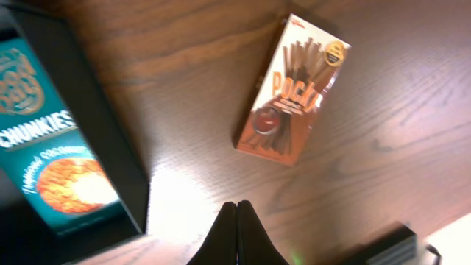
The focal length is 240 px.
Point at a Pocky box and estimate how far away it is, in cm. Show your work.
Position in the image: (310, 55)
Edge pixels: (266, 158), (320, 29)
Apparent span = √((320 - 266)² + (158 - 29)²) = 140 px
True span ≈ 14.5 cm
Depth = focal length · true span / apparent span = 240 · 14.5 / 140 = 24.9 cm
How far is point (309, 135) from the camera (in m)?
0.305
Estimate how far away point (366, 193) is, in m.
0.368
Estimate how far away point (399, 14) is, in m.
0.281
